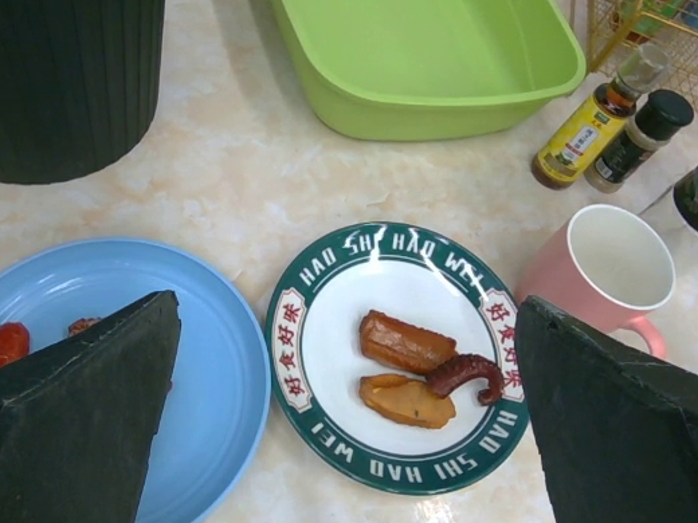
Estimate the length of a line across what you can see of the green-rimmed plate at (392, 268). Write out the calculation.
Actual size ~ 19.6 cm
Opposite edges: (380, 223), (410, 493)
Size in pixels = sqrt((410 - 380)**2 + (493 - 223)**2) = 272 px
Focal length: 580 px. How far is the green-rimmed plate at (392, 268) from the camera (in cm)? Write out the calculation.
Depth = focal length * actual size / size in pixels = 580 * 19.6 / 272 = 41.8 cm
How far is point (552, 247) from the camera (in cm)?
40.8
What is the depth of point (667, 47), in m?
0.65
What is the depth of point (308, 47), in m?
0.46
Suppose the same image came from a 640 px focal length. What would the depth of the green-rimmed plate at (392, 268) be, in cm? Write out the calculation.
Depth = focal length * actual size / size in pixels = 640 * 19.6 / 272 = 46.1 cm
